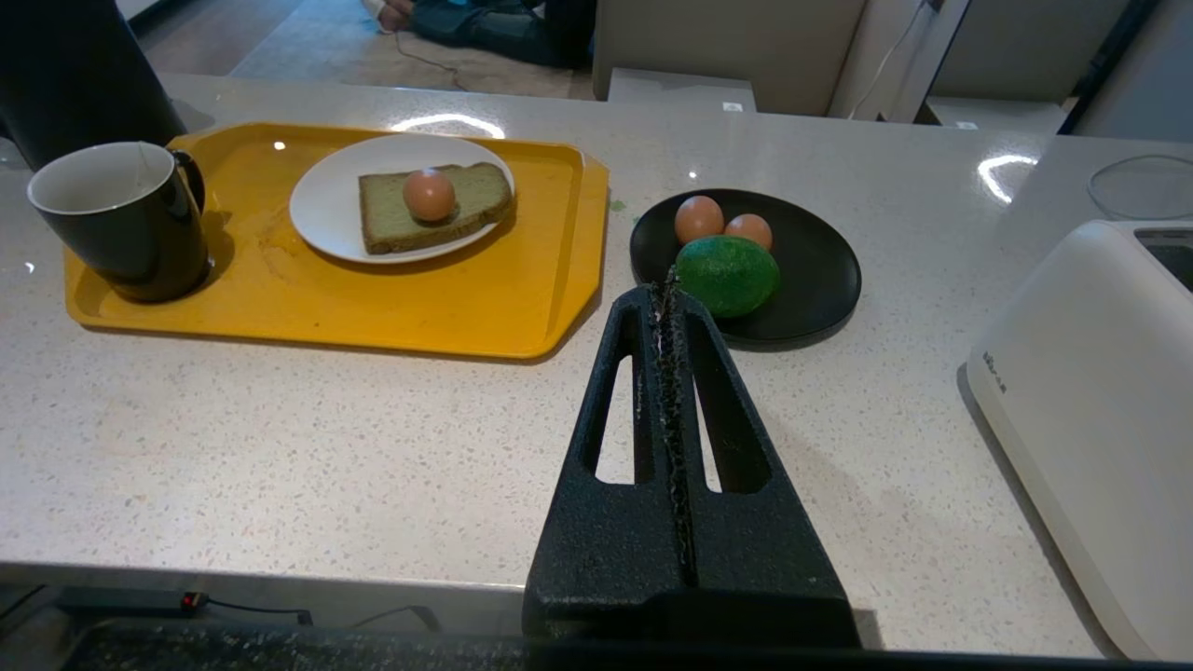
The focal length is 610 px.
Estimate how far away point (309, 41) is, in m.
2.712
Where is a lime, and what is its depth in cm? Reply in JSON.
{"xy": [728, 274], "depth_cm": 45.4}
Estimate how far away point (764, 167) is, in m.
0.661
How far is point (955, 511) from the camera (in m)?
0.395
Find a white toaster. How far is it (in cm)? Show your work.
Location: (1100, 401)
Opposite edges: (1079, 225), (1079, 587)
Size in pixels = 587 - 225 = 362 px
Physical size ≈ 21.0 cm
Depth = focal length × physical size / size in pixels = 610 × 21.0 / 362 = 35.4 cm
